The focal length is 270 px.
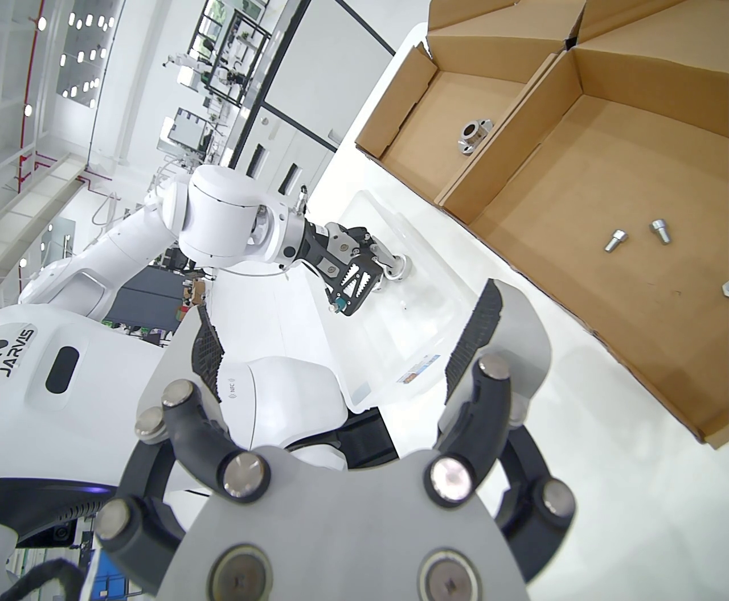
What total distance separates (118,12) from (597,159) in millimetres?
7535

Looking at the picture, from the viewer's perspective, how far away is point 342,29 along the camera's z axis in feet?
2.61

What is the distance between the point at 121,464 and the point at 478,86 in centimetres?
76.1

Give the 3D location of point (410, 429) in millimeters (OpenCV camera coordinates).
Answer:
(89, 196, 377)

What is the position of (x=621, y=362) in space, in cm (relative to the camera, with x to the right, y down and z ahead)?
(21.6, 5.7, 19.5)

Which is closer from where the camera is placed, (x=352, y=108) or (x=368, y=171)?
(x=368, y=171)

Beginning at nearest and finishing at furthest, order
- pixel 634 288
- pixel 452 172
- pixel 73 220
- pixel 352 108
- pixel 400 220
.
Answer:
1. pixel 634 288
2. pixel 452 172
3. pixel 400 220
4. pixel 352 108
5. pixel 73 220

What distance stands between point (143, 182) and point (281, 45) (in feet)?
22.27

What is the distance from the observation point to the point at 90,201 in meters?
5.46

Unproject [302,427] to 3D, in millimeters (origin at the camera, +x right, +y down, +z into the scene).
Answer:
(-77, 238, 468)

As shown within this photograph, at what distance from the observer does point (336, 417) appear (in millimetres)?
528

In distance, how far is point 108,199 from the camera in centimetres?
550.6

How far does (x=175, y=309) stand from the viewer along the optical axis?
468.1 cm

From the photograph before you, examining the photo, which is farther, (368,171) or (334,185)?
(334,185)

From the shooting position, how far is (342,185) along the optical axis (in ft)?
2.41

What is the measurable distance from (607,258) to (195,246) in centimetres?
43.3

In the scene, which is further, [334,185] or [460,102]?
[334,185]

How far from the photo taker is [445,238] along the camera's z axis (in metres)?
0.41

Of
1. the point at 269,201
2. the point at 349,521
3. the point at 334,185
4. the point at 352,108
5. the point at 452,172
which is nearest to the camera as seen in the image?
the point at 349,521

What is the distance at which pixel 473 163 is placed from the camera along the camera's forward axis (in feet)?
1.06

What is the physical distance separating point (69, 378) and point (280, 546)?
0.45 meters

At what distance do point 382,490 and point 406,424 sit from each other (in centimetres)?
37.1

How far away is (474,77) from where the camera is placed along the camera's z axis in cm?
44.2
